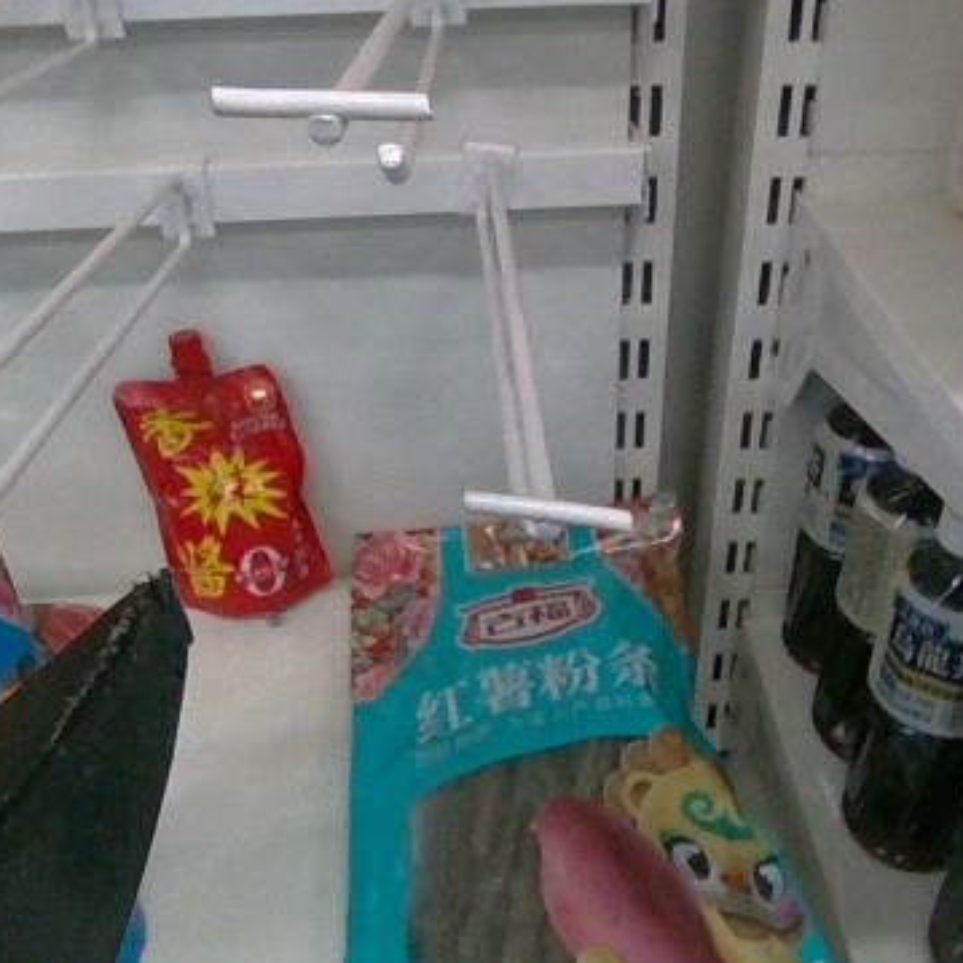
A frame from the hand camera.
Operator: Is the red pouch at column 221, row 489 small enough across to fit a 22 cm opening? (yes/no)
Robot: yes
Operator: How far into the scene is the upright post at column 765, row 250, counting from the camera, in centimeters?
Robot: 59.3 cm
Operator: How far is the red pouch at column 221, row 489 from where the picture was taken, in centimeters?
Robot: 60.9 cm
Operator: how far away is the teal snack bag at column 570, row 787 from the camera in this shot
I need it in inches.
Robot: 18.7 in
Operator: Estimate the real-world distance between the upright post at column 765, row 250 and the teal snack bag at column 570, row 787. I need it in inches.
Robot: 11.8 in
